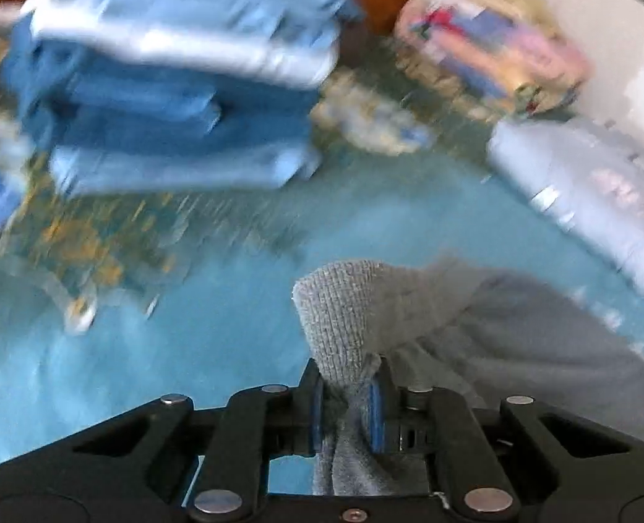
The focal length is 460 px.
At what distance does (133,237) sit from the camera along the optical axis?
11.45 inches

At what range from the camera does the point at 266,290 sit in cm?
30.1

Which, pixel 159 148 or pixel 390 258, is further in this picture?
pixel 390 258

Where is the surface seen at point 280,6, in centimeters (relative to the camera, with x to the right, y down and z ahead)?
(-3.2, -18.0, 29.2)

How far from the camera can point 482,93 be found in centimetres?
99.7

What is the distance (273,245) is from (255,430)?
0.262 meters

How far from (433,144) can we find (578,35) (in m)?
1.399

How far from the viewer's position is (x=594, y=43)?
1.438m

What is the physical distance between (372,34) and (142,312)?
0.994 meters

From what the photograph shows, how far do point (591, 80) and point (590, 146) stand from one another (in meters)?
1.037

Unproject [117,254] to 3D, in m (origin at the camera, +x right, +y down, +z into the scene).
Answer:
(-0.131, -0.004, 0.275)

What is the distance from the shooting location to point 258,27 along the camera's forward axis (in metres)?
0.292

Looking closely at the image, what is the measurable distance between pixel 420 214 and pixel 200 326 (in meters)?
0.280

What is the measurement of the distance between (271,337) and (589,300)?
38.2 cm

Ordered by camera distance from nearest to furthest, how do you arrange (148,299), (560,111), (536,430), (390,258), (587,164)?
(536,430)
(148,299)
(390,258)
(587,164)
(560,111)

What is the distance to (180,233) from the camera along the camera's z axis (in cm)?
31.0

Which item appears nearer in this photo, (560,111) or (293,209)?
(293,209)

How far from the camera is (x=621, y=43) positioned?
4.481 ft

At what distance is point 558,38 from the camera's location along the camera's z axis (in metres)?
1.132

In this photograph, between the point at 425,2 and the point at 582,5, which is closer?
the point at 425,2

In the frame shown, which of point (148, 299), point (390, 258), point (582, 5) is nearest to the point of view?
point (148, 299)

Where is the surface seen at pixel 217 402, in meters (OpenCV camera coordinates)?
(-0.054, 0.072, 0.226)

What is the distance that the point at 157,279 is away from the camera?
0.272 metres
